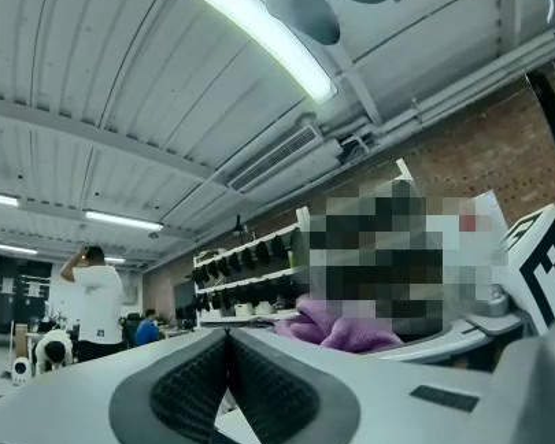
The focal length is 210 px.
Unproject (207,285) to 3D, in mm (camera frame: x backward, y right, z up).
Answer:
(-3097, -1093, -1037)

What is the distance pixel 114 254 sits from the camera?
12.511 ft

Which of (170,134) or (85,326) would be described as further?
(170,134)

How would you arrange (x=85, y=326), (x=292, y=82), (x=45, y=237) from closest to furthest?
1. (x=85, y=326)
2. (x=292, y=82)
3. (x=45, y=237)

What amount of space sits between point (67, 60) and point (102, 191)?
2063 millimetres

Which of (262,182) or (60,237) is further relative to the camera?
(60,237)

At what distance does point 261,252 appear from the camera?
2322mm

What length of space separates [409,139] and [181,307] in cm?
464.6

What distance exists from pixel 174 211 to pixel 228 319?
83.68 inches

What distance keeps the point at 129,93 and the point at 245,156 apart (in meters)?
1.564

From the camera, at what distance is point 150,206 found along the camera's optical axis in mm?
3140

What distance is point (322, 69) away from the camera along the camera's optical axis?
1346 millimetres

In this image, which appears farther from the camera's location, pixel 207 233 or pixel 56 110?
pixel 207 233

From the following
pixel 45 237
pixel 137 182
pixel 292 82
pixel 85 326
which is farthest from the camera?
pixel 45 237

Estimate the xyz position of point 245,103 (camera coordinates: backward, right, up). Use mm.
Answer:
(-1905, -267, 1185)

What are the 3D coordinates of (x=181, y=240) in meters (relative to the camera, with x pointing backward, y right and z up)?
(-4.510, -2.244, -0.438)

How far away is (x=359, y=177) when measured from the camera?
8.582 ft

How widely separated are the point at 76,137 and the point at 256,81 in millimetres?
1814

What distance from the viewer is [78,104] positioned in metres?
1.216

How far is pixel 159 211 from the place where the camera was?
339.1cm

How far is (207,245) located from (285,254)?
2404mm

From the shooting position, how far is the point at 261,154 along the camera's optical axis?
2628mm

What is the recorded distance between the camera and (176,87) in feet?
4.952
